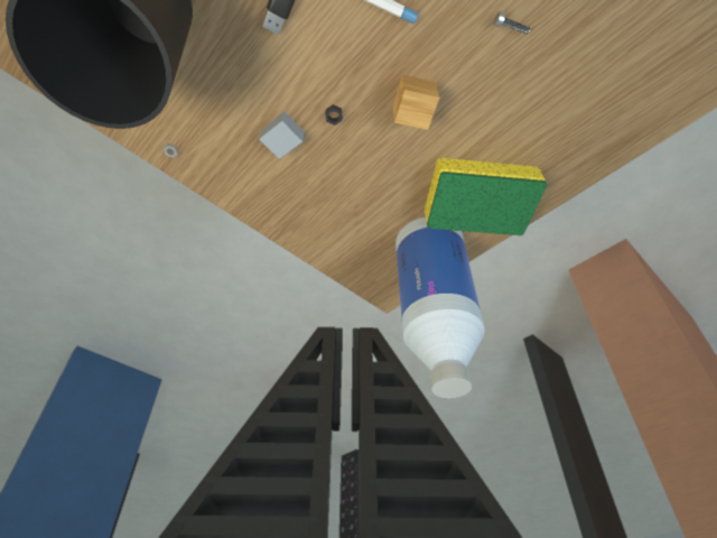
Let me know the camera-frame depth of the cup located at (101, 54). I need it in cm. Around 29.6 cm.
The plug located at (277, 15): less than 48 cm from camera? Yes.
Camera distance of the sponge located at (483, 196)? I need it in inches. Around 15.5 in.
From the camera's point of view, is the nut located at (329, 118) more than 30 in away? No.
